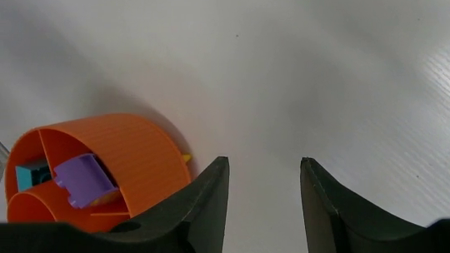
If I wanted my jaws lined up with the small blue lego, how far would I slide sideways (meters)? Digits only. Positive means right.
-0.197
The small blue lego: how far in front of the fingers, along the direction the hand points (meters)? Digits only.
0.063
